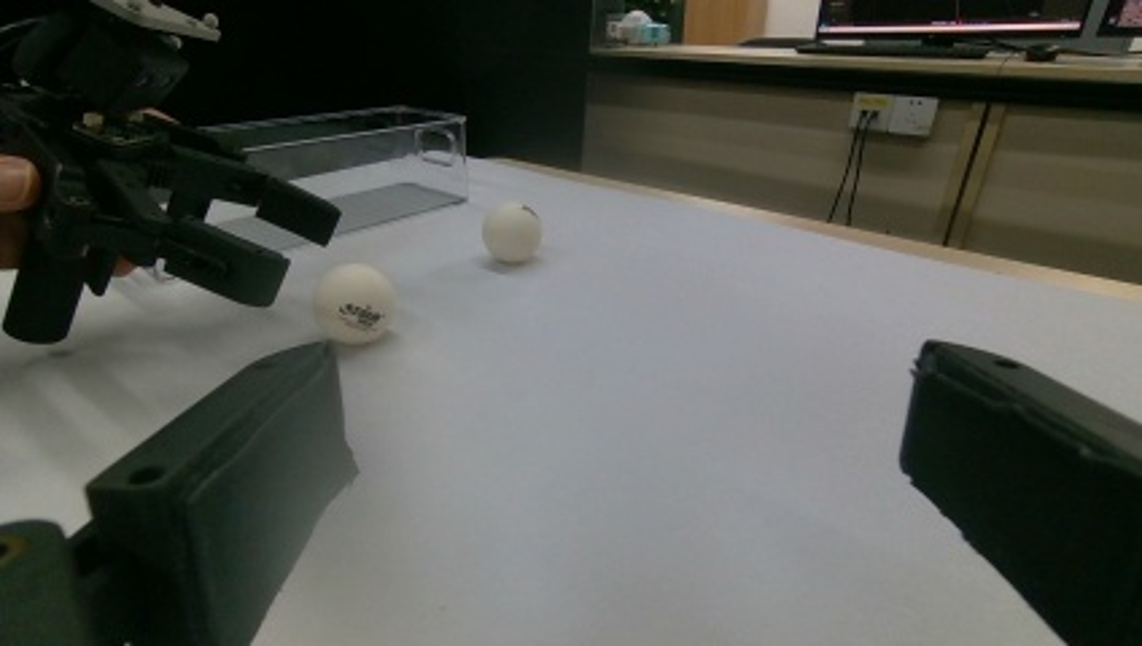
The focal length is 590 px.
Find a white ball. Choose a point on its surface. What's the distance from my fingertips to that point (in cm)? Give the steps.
Where the fingertips would meet: pixel (616, 367), depth ≈ 11.2 cm
White ball: pixel (354, 297), depth ≈ 27.7 cm
Ahead = object depth - fingertip depth = 27.7 - 11.2 = 16.5 cm
Right of the fingertips ≈ -11.1 cm
Down from the fingertips ≈ -2.1 cm
Total distance = sqrt(ahead^2 + right^2 + down^2) = sqrt(16.5^2 + (-11.1)^2 + (-2.1)^2) = 20.0 cm
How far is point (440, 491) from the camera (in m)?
0.207
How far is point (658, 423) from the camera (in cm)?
24.1
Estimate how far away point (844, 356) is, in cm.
28.9
